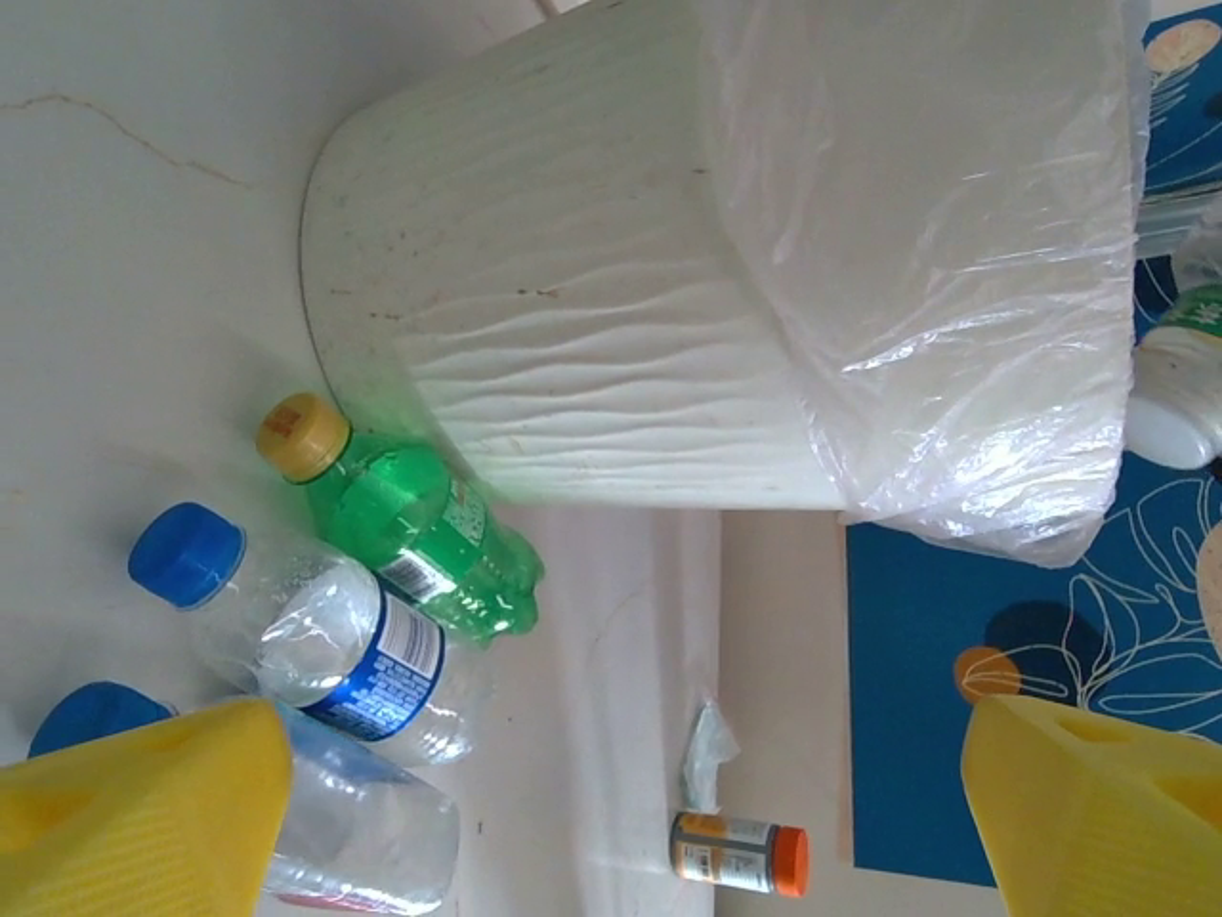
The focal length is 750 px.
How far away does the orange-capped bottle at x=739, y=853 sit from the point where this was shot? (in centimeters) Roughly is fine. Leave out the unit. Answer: 62
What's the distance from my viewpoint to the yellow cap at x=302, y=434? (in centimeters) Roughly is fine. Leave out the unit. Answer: 27
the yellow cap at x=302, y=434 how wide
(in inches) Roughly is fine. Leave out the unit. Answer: 1
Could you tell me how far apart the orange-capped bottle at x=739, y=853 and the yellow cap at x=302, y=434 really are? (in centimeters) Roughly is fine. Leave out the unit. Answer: 53
